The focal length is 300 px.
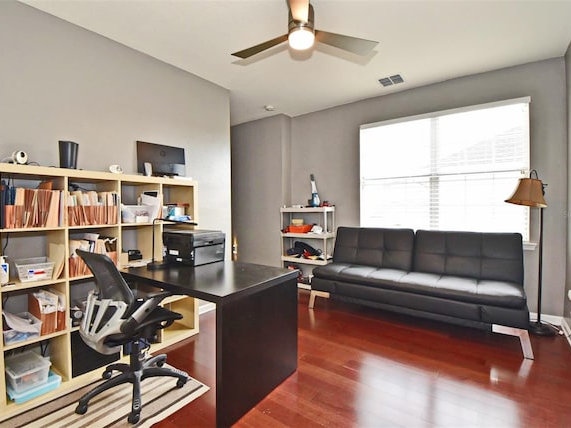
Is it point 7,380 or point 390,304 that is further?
point 390,304

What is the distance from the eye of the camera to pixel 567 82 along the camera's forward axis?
2898 mm

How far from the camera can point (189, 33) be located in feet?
8.21

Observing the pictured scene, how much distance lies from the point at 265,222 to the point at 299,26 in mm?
3312

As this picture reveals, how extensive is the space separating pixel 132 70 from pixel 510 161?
12.8 ft

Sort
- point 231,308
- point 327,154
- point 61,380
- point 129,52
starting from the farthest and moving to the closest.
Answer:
1. point 327,154
2. point 129,52
3. point 61,380
4. point 231,308

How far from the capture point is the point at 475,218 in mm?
3385

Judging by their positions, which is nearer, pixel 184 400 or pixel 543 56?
pixel 184 400

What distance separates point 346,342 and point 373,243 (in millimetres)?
1425

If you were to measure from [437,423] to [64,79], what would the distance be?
3.46 metres

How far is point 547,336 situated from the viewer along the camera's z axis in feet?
9.01

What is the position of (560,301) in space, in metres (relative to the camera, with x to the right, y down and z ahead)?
(2.70, 0.86, 2.99)

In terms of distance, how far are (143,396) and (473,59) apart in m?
4.05

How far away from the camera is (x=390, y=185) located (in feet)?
13.0

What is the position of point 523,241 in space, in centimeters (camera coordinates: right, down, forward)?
(244, 28, 312)

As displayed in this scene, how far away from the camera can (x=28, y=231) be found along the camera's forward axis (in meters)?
1.97

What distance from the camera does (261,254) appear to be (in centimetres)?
492

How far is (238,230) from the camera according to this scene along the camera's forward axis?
523cm

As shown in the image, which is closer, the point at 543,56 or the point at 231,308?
the point at 231,308

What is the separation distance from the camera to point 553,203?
9.82 ft

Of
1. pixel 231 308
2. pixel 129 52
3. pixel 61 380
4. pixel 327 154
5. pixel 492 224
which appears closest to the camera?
pixel 231 308

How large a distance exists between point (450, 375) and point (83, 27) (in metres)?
3.90

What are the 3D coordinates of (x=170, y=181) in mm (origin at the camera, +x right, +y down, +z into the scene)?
(-1029, -290, 2639)
